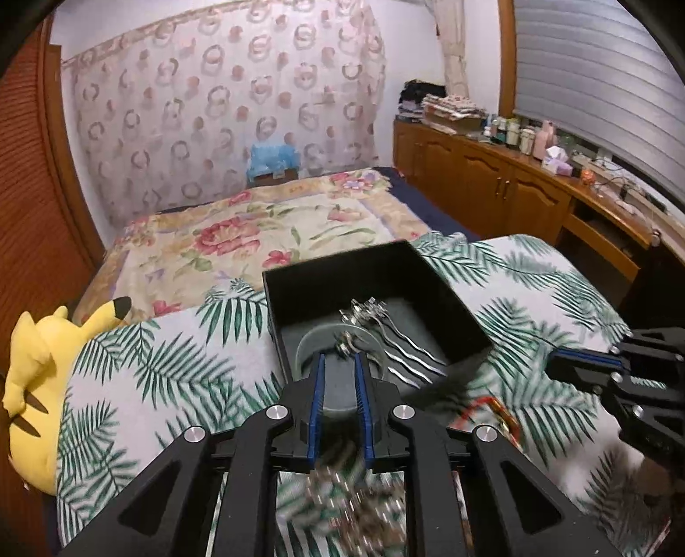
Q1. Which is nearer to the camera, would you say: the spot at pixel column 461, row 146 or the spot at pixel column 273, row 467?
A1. the spot at pixel column 273, row 467

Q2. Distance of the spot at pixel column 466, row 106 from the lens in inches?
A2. ~50.6 inches

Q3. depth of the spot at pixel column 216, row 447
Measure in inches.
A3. ~2.4 inches

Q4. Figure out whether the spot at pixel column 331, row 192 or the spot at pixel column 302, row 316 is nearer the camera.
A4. the spot at pixel column 302, row 316

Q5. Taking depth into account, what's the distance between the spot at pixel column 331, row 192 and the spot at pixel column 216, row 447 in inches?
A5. ~47.9 inches

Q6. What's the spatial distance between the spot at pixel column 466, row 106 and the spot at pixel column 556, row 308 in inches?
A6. ~62.9 inches

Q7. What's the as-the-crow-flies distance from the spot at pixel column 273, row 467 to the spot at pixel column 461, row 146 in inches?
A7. ~66.8 inches

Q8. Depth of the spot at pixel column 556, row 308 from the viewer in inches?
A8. ~9.4 inches

